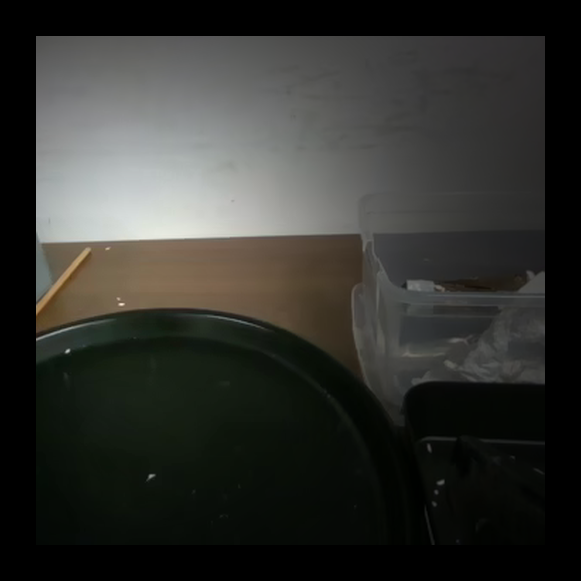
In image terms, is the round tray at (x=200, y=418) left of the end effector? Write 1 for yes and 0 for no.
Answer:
1
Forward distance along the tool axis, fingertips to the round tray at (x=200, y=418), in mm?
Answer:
194 mm.
